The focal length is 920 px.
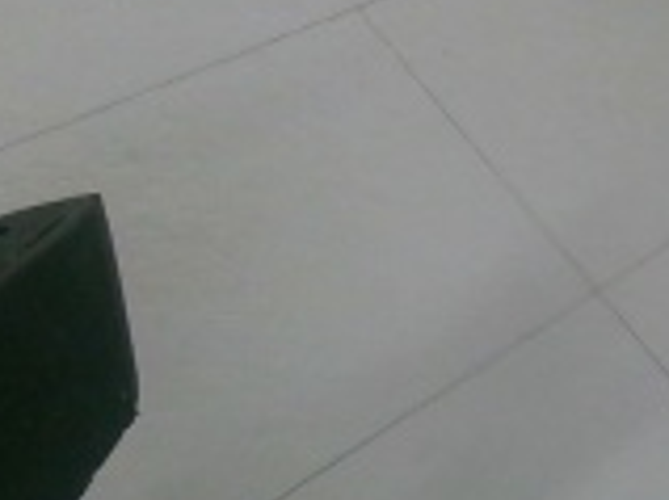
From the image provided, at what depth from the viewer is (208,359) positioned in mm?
182

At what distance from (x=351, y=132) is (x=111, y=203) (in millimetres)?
53

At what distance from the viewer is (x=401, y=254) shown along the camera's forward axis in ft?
0.642

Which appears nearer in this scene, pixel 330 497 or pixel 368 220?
pixel 330 497

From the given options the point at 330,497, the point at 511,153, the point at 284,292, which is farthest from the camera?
the point at 511,153

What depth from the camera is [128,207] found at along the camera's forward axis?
199 millimetres

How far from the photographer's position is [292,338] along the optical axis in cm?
18.5

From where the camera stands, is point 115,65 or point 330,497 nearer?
point 330,497

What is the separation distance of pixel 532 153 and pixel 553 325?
0.147 ft

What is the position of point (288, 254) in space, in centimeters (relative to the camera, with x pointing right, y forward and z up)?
(-0.9, 19.5, -0.1)

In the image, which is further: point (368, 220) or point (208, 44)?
point (208, 44)

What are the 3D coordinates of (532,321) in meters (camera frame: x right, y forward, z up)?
(0.042, 0.189, -0.015)

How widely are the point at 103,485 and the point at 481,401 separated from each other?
7.1cm

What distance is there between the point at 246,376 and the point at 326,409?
0.054ft

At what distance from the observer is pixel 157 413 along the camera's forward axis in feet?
0.578

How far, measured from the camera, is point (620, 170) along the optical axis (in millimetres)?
210

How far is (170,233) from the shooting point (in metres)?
0.196

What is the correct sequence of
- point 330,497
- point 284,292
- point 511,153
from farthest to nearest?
point 511,153 → point 284,292 → point 330,497

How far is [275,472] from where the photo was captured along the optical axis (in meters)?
0.171

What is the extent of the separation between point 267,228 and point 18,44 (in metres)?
0.070

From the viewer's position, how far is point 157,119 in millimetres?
210

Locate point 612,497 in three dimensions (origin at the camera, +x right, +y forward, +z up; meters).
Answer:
(0.054, 0.169, -0.048)
